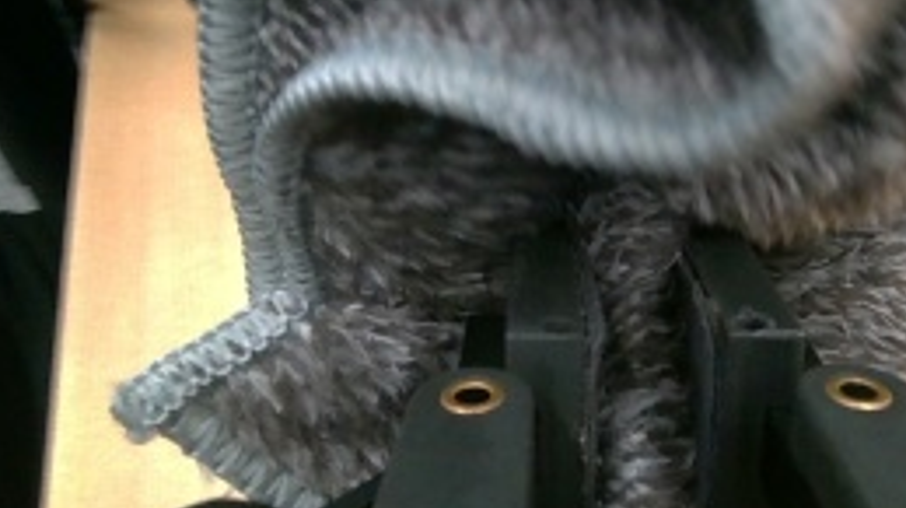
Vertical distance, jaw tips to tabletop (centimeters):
8.1
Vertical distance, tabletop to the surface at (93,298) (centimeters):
0.0
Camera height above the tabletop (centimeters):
17.5
